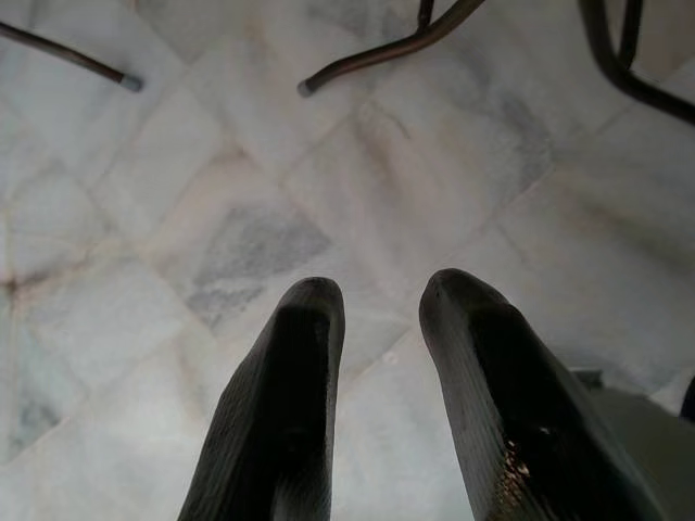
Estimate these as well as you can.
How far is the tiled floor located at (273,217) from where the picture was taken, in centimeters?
It's about 71.8 centimeters away.
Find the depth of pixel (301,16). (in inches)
It's 31.3 inches away.
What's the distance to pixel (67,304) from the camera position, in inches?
Estimated at 30.9 inches.
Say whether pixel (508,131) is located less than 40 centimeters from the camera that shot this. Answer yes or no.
No
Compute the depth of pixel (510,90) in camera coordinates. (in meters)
Maybe 0.684 meters.
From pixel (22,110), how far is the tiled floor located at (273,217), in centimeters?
Around 57.5 centimeters.
